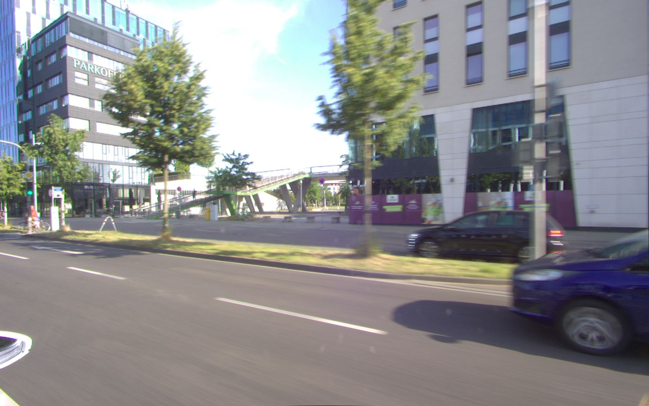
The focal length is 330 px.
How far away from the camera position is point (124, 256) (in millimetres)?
10543

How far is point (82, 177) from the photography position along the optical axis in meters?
19.2

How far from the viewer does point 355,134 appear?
9469mm

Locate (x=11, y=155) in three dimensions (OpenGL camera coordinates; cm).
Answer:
(-2340, 389, -2480)

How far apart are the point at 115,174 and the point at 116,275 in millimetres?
65600

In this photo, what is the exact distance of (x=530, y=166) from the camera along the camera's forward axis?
8.02m

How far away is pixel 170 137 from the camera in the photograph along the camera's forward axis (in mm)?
14589

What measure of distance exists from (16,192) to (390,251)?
27256 millimetres

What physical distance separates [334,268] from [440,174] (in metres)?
14.8

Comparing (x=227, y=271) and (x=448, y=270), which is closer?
(x=448, y=270)

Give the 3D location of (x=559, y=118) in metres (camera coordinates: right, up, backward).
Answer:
(5.04, 1.87, -7.12)

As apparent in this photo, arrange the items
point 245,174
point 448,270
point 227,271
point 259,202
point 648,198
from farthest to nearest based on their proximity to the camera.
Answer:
1. point 259,202
2. point 245,174
3. point 648,198
4. point 227,271
5. point 448,270

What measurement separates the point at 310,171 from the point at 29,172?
125 ft

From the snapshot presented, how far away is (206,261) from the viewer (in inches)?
386

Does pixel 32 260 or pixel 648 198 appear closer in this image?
pixel 32 260

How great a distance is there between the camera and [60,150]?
18.7 metres

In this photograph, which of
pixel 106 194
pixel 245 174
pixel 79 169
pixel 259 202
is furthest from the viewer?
pixel 259 202

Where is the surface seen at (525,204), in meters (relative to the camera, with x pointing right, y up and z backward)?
(11.12, 0.24, -18.39)

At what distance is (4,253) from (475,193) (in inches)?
854

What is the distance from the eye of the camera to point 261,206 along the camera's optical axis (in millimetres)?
69355

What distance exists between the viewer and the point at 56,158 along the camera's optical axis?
19294 millimetres

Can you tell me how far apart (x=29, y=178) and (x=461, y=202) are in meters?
26.9

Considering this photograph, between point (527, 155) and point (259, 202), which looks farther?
point (259, 202)
